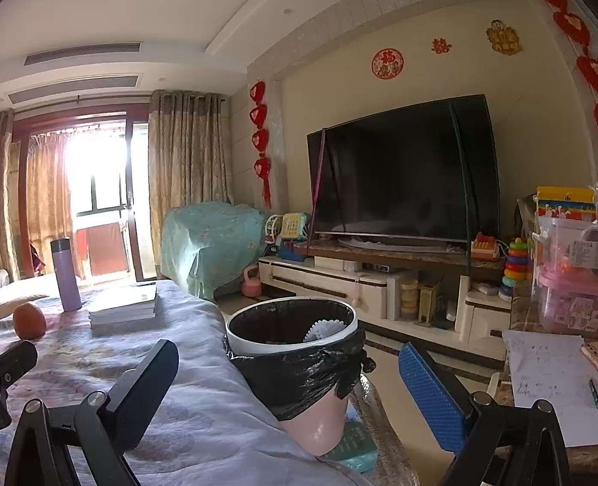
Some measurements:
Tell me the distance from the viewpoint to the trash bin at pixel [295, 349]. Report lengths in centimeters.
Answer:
28.9 cm
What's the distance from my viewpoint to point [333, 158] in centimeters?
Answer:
159.4 cm
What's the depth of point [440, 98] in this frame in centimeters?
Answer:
114.6 cm
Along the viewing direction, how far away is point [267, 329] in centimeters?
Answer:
45.4 cm
